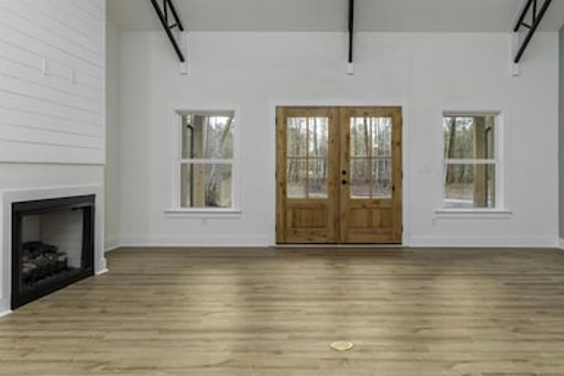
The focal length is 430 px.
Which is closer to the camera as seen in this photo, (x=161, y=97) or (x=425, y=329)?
(x=425, y=329)

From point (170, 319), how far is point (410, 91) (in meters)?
4.73

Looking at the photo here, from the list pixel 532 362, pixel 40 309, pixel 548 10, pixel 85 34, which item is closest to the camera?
pixel 532 362

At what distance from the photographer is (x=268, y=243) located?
6.67 m

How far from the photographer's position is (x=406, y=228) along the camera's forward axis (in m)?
6.44

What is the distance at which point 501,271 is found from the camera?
4682 millimetres

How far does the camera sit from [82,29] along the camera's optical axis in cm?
461

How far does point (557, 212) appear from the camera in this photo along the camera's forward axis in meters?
6.09

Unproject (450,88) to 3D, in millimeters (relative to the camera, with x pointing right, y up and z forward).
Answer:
(2584, 1525, 6286)

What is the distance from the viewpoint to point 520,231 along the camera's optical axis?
6170 millimetres

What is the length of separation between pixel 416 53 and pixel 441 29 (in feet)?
1.63

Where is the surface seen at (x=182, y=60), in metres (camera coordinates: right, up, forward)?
(-1.46, 1.93, 6.66)

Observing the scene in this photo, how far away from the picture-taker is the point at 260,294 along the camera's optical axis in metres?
4.05

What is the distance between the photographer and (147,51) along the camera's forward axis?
22.3 feet

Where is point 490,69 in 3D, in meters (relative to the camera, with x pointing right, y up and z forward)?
(3.18, 1.81, 6.20)

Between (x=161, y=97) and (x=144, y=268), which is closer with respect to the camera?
(x=144, y=268)

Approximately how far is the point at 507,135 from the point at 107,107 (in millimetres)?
5917

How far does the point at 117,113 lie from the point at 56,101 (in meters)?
2.58

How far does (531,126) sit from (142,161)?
5931 millimetres

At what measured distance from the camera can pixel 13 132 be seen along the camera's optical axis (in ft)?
12.4

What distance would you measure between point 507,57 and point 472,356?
17.1ft

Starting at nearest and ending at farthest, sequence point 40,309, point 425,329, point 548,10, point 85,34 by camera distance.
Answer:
point 425,329
point 40,309
point 85,34
point 548,10
